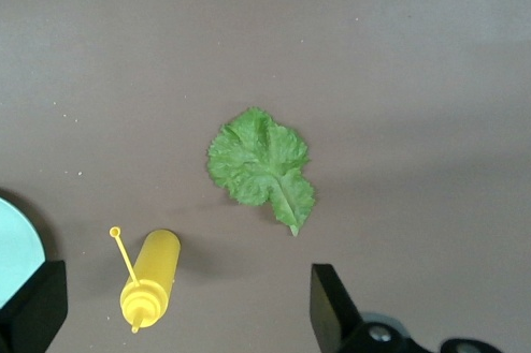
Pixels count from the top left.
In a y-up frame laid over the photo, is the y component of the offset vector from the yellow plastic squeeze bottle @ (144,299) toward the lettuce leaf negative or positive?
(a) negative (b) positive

(b) positive

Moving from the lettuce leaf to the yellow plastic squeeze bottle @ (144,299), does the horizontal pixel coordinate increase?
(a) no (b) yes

(a) no

